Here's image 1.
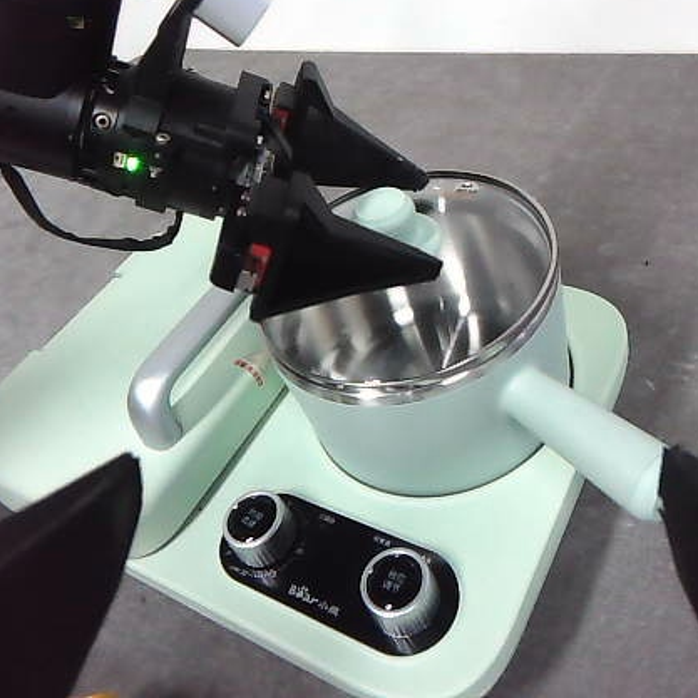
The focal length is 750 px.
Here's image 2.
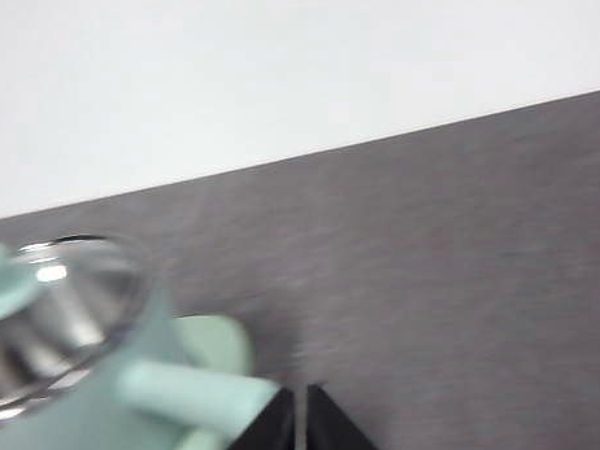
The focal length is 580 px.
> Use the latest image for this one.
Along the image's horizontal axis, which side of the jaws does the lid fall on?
left
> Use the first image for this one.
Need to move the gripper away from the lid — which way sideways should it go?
left
